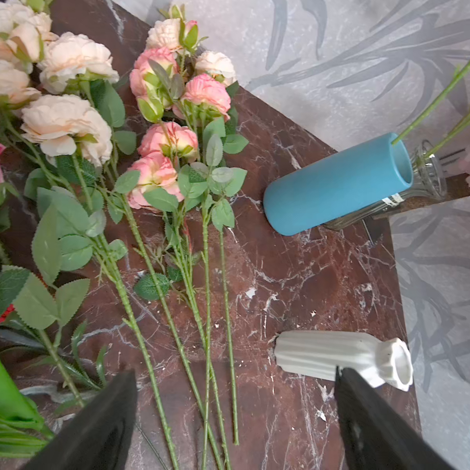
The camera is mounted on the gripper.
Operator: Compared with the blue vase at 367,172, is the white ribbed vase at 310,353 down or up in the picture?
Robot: down
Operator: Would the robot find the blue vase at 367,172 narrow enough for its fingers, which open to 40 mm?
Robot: No
